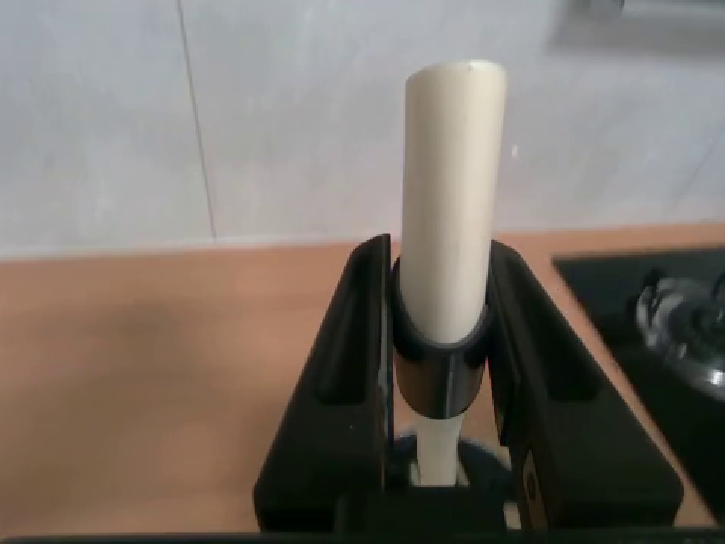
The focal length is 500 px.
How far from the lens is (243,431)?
1.689ft

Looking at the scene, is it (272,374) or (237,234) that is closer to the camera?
(272,374)

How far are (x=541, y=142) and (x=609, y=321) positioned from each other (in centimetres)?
26.3

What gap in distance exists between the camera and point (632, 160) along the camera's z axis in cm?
71.4

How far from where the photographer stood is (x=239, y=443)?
0.505 metres

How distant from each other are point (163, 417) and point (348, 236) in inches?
14.12

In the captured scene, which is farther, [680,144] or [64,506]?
[680,144]

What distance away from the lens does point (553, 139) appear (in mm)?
670

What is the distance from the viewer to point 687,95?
0.643 metres

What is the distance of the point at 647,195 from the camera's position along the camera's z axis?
76.8 centimetres

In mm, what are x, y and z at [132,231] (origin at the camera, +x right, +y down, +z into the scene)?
(-312, -54, 692)

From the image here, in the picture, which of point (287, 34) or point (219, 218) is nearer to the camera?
point (287, 34)

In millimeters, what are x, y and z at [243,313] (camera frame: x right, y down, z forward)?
(-147, 53, 628)

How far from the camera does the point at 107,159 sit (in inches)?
24.05

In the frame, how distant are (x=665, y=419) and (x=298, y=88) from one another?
22.12 inches

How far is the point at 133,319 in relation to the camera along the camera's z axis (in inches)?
23.41

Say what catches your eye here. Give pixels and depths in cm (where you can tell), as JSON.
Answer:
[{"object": "burner", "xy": [704, 333], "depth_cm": 59.1}, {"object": "cream handle", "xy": [450, 182]}]

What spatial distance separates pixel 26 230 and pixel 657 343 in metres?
0.827
